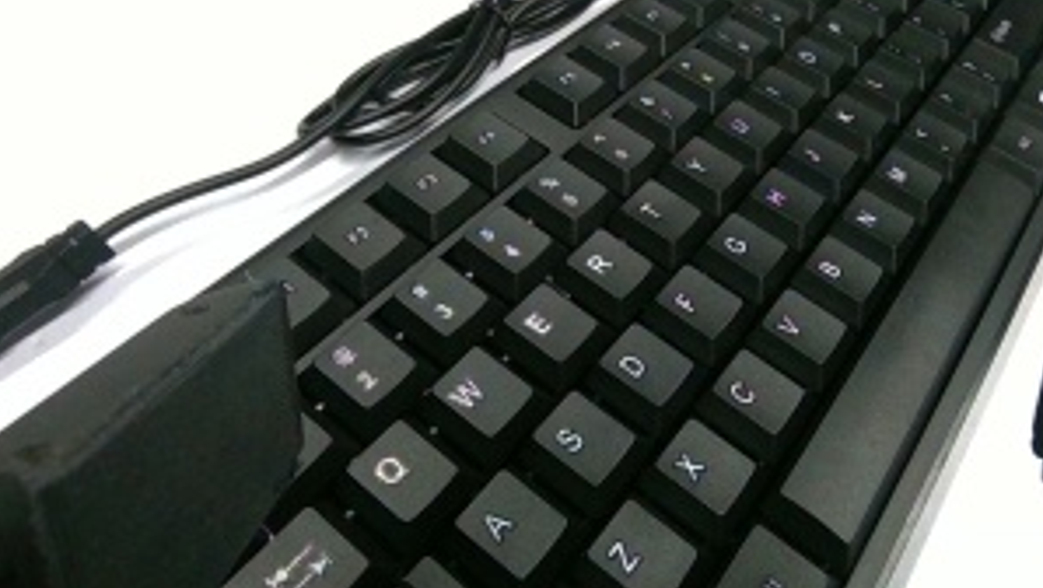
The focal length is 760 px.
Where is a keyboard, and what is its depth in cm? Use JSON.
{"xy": [656, 292], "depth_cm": 15.9}
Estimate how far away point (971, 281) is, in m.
0.168
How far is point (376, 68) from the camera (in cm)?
20.8
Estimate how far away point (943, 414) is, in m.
0.149
